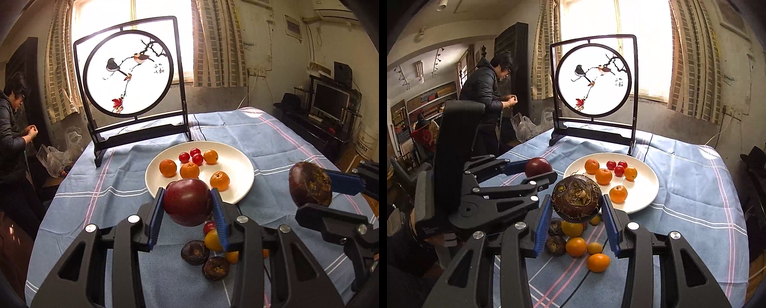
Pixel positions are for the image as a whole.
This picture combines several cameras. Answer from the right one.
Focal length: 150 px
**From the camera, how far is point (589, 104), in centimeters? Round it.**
The depth is 54 cm.

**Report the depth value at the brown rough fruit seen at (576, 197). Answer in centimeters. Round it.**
Somewhere near 11 cm.

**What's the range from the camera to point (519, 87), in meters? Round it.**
1.42 m, roughly.

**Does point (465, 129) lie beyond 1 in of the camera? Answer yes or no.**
Yes.

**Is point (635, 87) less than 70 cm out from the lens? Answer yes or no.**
Yes.

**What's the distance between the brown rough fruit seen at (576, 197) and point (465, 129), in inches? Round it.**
It comes to 4 in.

